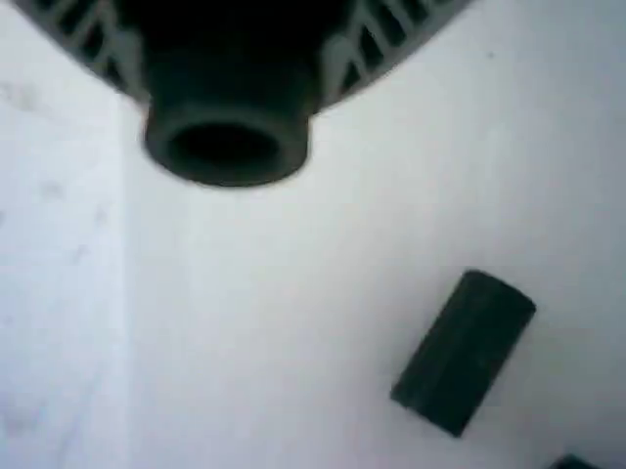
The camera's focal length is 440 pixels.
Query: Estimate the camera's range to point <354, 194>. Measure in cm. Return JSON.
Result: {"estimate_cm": 22.4}
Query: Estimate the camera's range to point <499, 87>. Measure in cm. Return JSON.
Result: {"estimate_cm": 21.7}
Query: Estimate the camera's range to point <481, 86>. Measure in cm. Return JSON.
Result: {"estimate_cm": 21.7}
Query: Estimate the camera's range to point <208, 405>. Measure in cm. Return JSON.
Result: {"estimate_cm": 23.8}
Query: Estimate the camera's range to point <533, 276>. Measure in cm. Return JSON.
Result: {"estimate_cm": 23.0}
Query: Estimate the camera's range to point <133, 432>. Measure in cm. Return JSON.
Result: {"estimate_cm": 23.9}
